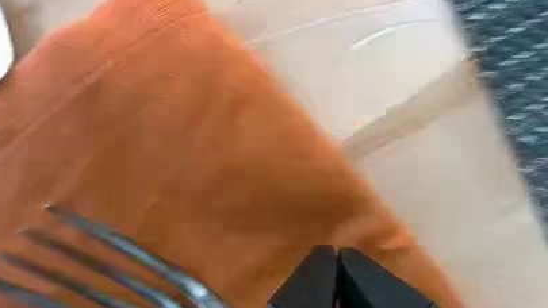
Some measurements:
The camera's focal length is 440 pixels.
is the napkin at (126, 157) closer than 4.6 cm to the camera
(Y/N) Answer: N.
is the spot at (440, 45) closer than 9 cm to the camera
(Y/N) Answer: N.
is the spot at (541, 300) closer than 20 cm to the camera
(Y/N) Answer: Y.
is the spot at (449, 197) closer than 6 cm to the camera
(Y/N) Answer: N.
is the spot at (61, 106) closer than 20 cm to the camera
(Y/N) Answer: Y.
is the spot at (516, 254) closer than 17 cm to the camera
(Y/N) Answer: Y.
